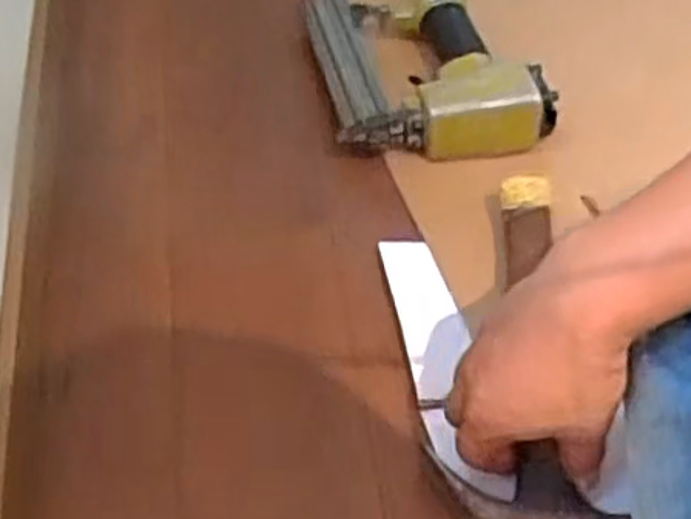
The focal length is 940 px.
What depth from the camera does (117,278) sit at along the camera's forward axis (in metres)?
0.720

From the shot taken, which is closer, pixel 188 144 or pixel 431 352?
pixel 431 352

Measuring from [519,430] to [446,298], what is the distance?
0.621ft

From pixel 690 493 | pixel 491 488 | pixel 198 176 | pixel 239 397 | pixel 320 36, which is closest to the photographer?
pixel 690 493

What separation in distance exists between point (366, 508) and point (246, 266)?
0.216m

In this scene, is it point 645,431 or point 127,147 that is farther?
point 127,147

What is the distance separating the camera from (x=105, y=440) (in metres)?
0.642

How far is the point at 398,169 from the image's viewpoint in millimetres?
772

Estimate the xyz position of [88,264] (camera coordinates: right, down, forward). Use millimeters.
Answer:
(-200, 4, 723)

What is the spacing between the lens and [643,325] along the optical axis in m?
0.462

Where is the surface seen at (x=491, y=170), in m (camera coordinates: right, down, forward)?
(0.119, -0.073, 0.775)

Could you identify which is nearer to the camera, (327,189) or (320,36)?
(327,189)

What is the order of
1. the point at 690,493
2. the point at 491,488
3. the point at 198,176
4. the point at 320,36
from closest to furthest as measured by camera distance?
the point at 690,493
the point at 491,488
the point at 198,176
the point at 320,36

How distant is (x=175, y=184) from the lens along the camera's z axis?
747 mm

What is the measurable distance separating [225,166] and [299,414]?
22.2 centimetres

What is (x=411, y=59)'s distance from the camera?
88.7 centimetres

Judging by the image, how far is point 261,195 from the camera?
0.740m

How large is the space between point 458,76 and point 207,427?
0.341 meters

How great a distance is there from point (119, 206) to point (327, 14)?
0.871ft

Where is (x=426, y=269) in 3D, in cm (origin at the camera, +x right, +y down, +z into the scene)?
(6.0, 0.7, 70.5)

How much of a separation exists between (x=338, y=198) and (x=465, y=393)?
0.261m

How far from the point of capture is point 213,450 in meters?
0.634

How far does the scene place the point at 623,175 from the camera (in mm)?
792
